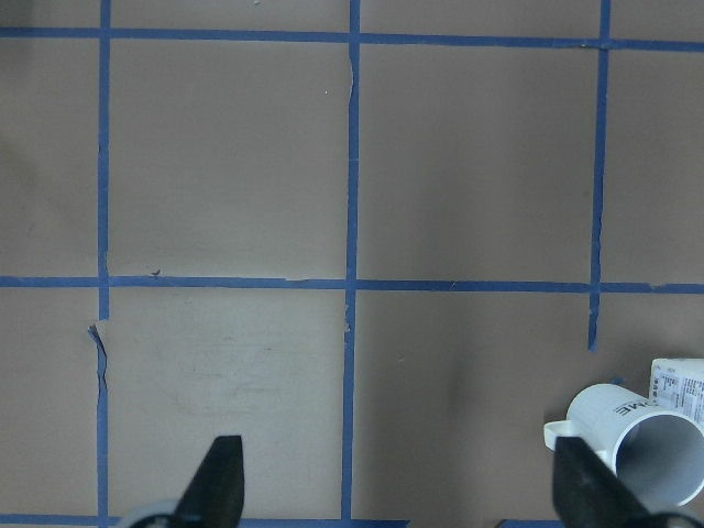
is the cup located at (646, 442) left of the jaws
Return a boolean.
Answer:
False
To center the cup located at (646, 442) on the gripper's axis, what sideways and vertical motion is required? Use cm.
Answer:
25.9 cm to the right, then 14.4 cm down.
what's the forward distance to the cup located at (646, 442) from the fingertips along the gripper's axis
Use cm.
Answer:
Approximately 30.5 cm.
